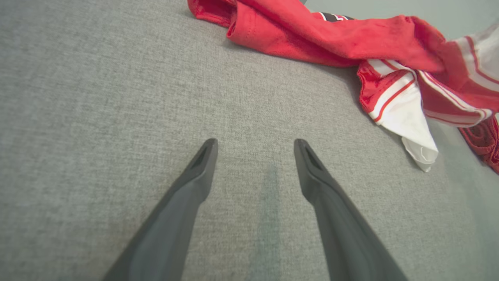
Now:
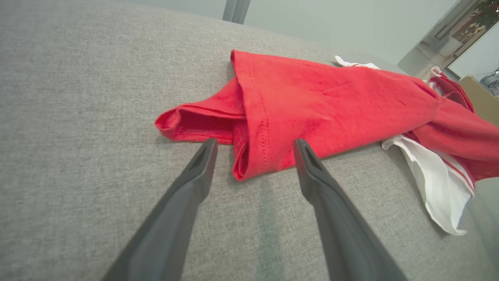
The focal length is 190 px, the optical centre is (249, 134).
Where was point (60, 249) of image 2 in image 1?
[206, 84]
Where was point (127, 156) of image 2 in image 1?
[242, 53]
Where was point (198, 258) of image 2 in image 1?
[283, 124]
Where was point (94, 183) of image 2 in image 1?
[224, 59]
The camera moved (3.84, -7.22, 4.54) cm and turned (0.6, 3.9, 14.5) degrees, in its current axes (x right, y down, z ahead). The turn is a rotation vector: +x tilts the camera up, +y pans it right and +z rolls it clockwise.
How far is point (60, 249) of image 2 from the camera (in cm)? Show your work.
In image 1: (206, 84)
Lens distortion: too large to triangulate
Depth ≈ 7.6 cm
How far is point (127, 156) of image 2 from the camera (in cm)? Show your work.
In image 1: (242, 53)
Lens distortion: small
Without the rotation = (242, 53) rotated by (-0.6, -3.9, -14.5) degrees = (209, 61)
Parallax in y = 61 - 156 = -95 px
Pixels from centre = 61 - 134 = -73 px
Depth = (focal length × move down - pixels from centre × move ahead) / parallax = (190 × (-7.22) - (-73) × 4.54) / (-95) = (-1371.8 - (-331.42)) / (-95) = -1040.38 / (-95) = 11.0 cm
